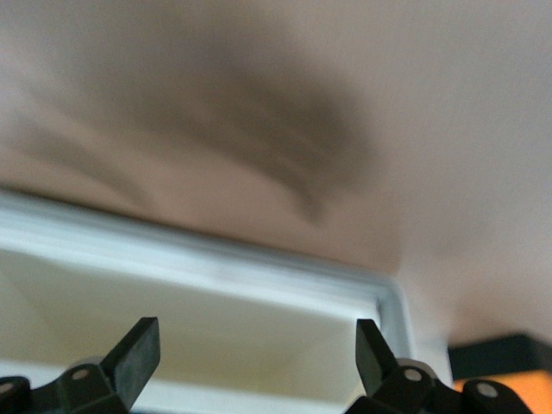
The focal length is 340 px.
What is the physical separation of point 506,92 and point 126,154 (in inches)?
6.27

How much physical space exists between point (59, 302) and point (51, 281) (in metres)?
0.019

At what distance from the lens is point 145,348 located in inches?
5.35

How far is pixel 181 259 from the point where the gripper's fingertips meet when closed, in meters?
0.064

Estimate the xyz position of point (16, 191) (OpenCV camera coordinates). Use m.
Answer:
(-0.153, -0.011, 0.194)

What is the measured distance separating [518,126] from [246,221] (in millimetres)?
134

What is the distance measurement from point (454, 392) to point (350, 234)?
0.325ft

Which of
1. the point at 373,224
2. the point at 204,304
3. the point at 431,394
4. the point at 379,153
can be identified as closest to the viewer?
the point at 431,394

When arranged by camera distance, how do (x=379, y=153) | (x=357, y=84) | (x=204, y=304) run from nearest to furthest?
(x=357, y=84) → (x=379, y=153) → (x=204, y=304)

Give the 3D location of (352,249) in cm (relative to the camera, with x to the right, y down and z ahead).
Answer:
(4.5, 2.4, 20.4)

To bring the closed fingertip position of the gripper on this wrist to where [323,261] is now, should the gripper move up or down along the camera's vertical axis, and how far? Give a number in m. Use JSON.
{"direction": "up", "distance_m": 0.029}

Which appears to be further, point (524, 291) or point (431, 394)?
point (524, 291)

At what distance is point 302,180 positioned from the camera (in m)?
0.161

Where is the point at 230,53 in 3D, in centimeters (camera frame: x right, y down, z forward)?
(-1.7, -5.4, 11.5)

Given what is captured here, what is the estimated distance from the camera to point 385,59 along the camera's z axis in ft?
0.364

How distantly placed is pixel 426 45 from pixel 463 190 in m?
0.076

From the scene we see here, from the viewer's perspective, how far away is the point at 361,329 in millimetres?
139

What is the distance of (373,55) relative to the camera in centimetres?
11.0

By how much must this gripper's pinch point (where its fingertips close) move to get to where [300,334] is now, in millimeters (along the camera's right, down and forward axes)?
(29, 43, 121)

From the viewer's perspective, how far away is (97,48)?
118 mm

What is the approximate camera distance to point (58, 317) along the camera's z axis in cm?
22.2

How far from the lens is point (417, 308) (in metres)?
0.259

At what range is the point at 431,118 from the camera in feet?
0.415

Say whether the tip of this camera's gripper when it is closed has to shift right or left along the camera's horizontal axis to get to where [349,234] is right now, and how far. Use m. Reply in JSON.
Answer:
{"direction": "right", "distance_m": 0.051}

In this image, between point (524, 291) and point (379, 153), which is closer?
point (379, 153)

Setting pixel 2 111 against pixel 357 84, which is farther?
pixel 2 111

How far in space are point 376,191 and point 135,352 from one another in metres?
0.125
